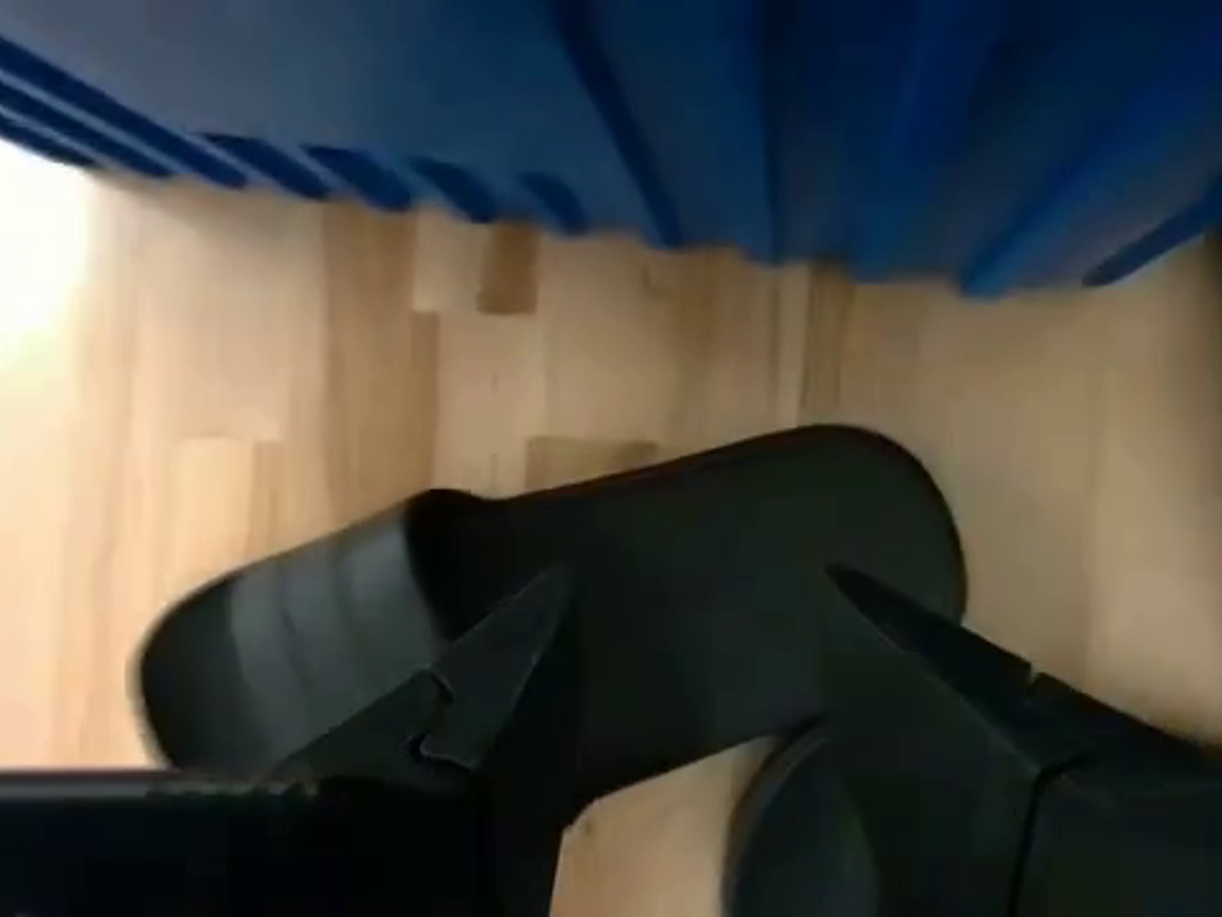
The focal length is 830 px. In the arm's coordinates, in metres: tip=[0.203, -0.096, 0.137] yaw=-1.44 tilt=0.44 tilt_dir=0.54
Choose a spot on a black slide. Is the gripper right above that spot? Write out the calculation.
Black slide: pixel (693, 543)
Going straight down, the gripper lands at: (759, 553)
Offset right in the picture ≈ -0.020 m
Offset up in the picture ≈ 0.003 m
Picture right, in the arm's axes = (cos(yaw), sin(yaw)) = (cos(-1.44), sin(-1.44)) = (0.130, -0.991)
Picture up, in the arm's axes = (-sin(yaw), cos(yaw)) = (0.991, 0.130)
Move = offset right * picture right + offset up * picture up = -0.020 * (0.130, -0.991) + 0.003 * (0.991, 0.130) = (0.000, 0.020) m
Goal = tip + move = (0.203, -0.096) + (0.000, 0.020) = (0.203, -0.076) m
Distance to move = sqrt(0.000^2 + 0.020^2) = 0.02000 m
Lined up (within 0.02 m)? 0.02000 >= 0.02, so no
